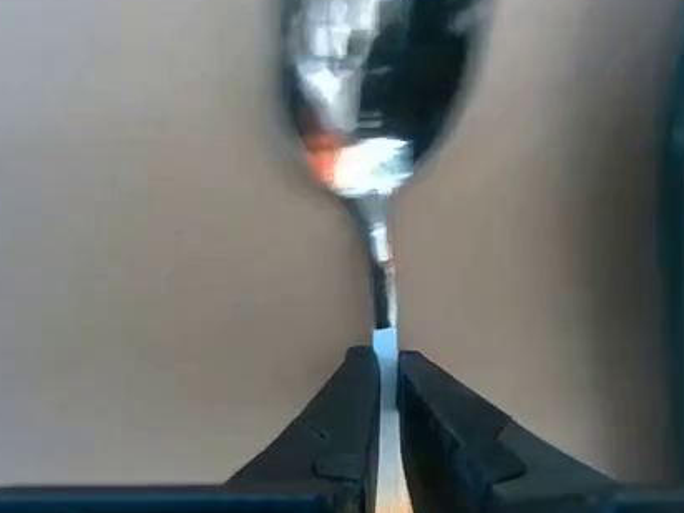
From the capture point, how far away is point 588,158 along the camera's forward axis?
0.082 m

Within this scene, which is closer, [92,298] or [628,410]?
[92,298]

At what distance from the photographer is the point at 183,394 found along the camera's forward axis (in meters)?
0.082

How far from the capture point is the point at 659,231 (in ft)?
0.292

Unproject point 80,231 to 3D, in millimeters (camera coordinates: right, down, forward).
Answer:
(-37, -3, 75)

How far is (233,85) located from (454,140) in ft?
0.105

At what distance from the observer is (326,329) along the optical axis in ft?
0.272

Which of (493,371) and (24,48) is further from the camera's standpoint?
(493,371)

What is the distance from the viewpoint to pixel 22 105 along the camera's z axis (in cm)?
7.0

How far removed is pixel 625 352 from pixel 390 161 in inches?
2.18

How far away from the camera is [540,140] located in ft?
0.263

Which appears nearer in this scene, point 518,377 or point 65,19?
point 65,19

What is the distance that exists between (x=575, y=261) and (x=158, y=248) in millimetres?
64

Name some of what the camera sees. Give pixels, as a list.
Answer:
- spoon [381, 110]

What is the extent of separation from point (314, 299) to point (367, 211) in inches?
0.60

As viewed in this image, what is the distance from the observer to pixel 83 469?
0.086 m

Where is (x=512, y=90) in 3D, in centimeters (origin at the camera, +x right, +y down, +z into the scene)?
(2.4, -2.4, 7.8)

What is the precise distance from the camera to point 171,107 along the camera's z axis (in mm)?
70
